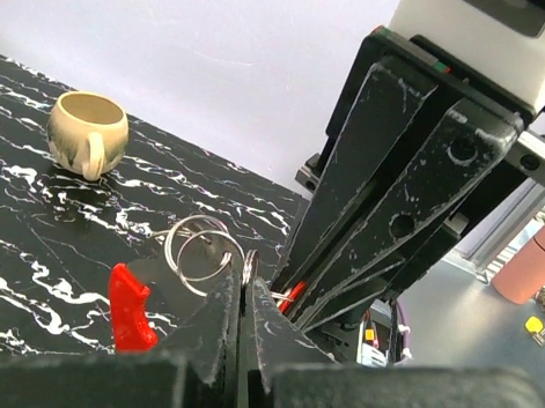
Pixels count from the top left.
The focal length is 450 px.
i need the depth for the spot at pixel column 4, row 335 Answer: Somewhere near 15 inches.
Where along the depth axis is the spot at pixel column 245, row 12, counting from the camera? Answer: 28 inches.
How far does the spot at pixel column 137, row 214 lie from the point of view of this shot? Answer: It's 23 inches away.
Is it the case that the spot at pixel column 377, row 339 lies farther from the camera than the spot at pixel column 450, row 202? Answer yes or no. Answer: yes
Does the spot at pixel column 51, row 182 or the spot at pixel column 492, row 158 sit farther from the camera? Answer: The spot at pixel column 51, row 182 is farther.
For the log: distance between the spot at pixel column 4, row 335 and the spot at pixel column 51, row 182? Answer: Roughly 9 inches.
